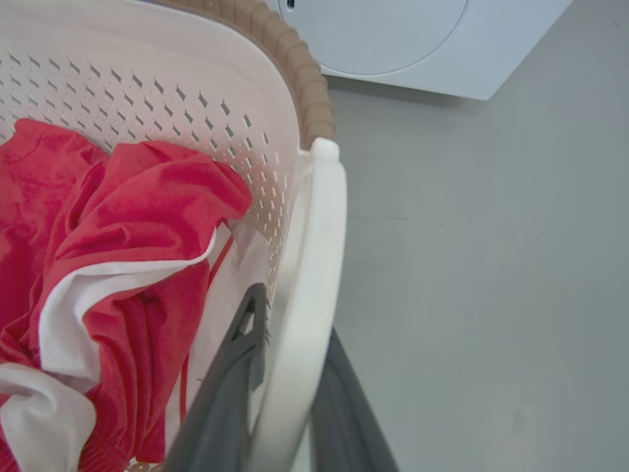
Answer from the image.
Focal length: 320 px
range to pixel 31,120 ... 7.2 inches
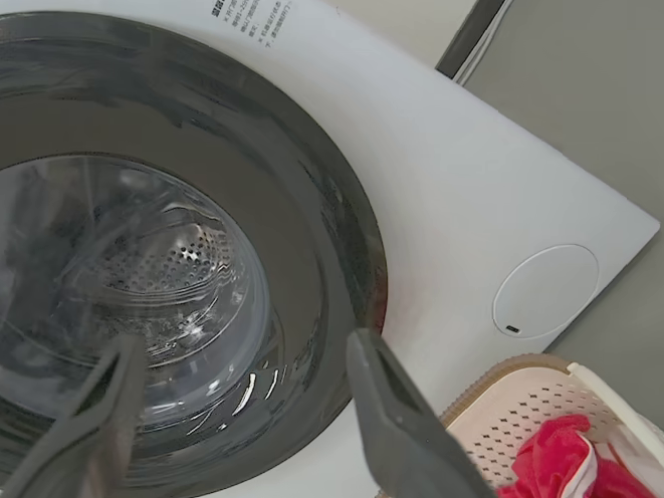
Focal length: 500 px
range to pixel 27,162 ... 13.9 inches
